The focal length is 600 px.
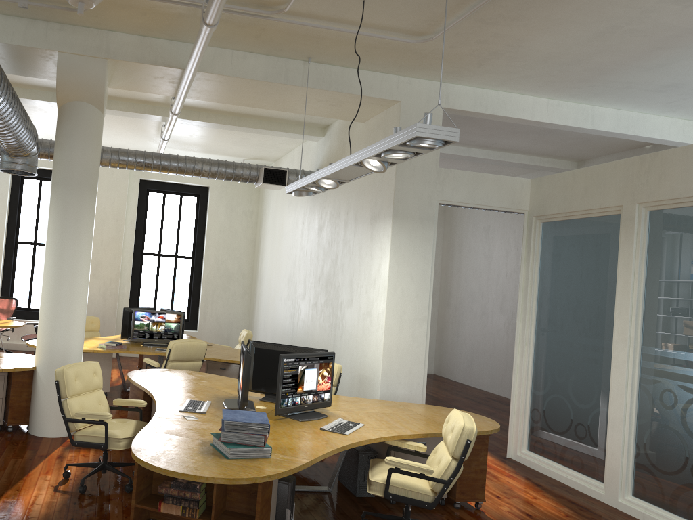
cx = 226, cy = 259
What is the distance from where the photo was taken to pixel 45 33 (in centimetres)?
633

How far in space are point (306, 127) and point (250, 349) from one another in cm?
485

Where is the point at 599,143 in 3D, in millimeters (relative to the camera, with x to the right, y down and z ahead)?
(5770, -1794, 9276)

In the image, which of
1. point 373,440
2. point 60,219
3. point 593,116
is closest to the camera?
point 373,440

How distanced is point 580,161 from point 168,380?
847cm

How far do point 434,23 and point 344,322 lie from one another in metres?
3.99

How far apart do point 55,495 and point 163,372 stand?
224cm

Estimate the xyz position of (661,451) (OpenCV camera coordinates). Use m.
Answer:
(3.93, 1.74, 5.43)

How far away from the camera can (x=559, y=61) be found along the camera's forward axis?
247 inches

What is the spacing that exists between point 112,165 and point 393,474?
6.42 m

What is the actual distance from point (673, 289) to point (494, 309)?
7233 mm

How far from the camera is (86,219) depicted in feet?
22.1

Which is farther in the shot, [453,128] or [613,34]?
[613,34]

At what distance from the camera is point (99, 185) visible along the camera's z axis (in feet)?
42.5

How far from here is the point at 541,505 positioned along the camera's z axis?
567 cm

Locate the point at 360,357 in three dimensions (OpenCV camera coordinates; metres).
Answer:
(1.69, 1.23, 7.56)

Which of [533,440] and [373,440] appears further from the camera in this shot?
[533,440]

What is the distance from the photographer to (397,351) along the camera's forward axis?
7.01m

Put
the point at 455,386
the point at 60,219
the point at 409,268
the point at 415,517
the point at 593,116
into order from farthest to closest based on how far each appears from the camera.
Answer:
the point at 455,386, the point at 593,116, the point at 409,268, the point at 60,219, the point at 415,517

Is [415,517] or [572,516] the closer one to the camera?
[415,517]

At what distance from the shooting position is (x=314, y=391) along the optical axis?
5348 mm

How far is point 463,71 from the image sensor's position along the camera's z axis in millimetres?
6778

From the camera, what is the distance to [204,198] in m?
13.8
